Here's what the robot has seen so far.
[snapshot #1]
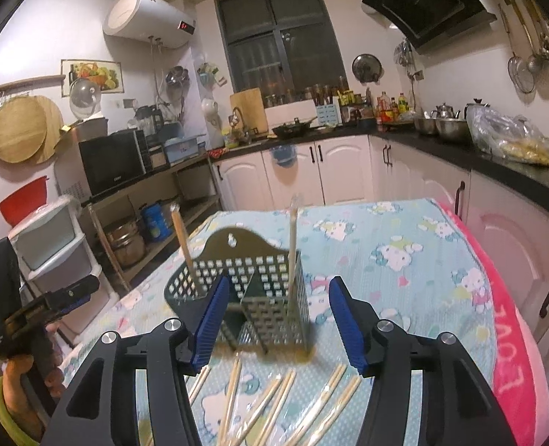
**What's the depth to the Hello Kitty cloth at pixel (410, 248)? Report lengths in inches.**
about 16.0 inches

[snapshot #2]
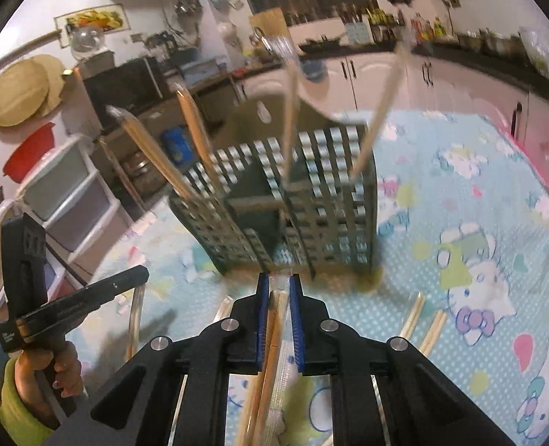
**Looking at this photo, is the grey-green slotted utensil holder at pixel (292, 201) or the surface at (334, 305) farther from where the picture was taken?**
the surface at (334, 305)

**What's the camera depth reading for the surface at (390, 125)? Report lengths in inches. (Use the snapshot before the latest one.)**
about 43.7 inches

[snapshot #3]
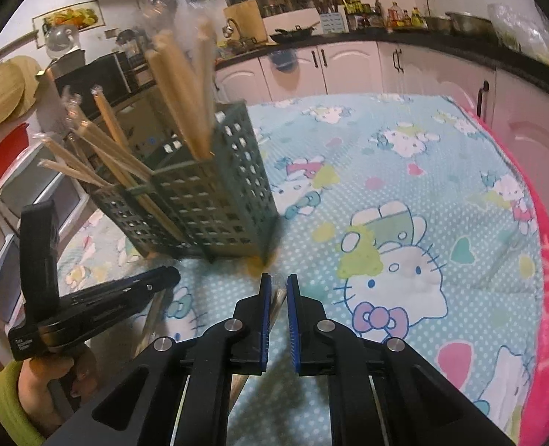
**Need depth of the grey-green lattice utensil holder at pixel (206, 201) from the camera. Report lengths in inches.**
about 6.3 inches

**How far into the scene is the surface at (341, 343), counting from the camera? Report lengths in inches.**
about 2.6 inches

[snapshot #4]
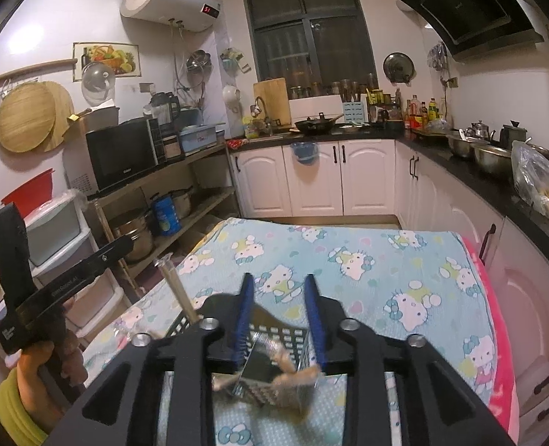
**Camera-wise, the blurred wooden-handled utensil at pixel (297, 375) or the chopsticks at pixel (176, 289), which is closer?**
the blurred wooden-handled utensil

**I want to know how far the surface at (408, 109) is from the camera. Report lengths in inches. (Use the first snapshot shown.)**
about 58.3 inches

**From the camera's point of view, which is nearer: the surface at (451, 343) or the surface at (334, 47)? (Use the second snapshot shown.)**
the surface at (451, 343)

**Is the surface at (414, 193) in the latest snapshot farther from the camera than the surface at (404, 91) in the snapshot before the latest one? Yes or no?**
yes

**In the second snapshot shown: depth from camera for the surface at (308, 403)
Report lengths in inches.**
about 5.1 inches

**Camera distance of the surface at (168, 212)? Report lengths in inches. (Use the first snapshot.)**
about 51.4 inches

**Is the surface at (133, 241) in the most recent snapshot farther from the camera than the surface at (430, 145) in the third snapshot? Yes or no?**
yes

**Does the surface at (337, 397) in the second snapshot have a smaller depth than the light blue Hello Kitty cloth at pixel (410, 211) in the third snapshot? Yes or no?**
yes

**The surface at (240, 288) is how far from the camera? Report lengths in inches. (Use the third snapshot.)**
about 7.3 inches

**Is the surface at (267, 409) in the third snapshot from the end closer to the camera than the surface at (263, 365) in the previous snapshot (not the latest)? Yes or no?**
no

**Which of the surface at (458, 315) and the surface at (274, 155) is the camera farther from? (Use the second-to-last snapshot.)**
the surface at (274, 155)

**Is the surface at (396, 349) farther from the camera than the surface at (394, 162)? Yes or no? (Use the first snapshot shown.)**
no

